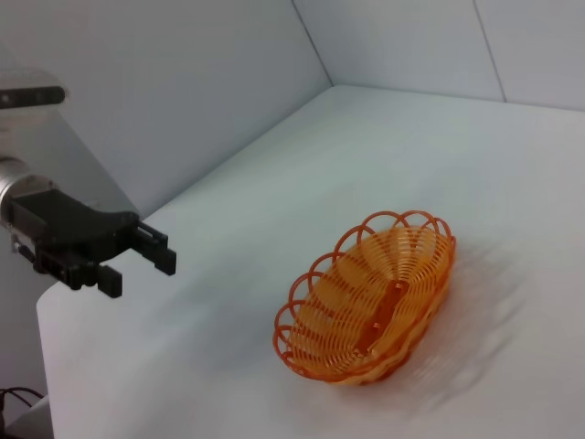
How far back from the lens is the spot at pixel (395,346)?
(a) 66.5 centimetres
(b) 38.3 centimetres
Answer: b
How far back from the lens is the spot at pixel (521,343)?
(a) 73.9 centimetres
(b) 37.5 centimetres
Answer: b
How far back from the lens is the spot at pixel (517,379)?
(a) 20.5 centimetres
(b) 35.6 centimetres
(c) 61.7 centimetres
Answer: b
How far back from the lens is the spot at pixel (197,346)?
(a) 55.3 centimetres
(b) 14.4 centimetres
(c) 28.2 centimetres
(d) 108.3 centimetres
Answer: a
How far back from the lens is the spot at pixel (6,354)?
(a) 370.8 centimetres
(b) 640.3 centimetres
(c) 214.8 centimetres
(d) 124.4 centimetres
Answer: d
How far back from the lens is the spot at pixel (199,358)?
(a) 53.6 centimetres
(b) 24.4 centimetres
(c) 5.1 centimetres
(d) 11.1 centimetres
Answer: a
